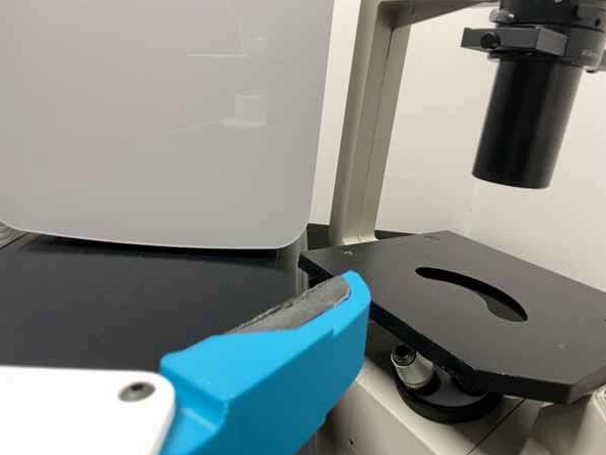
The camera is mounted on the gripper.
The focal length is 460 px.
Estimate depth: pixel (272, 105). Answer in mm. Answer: 438 millimeters.
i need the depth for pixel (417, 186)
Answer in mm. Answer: 905 millimeters.
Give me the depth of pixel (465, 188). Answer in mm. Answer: 901 millimeters.
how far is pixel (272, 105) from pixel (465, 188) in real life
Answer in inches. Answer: 22.8 inches.
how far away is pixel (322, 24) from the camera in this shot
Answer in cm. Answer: 41.0 centimeters.
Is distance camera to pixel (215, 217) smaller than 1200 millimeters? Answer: Yes.
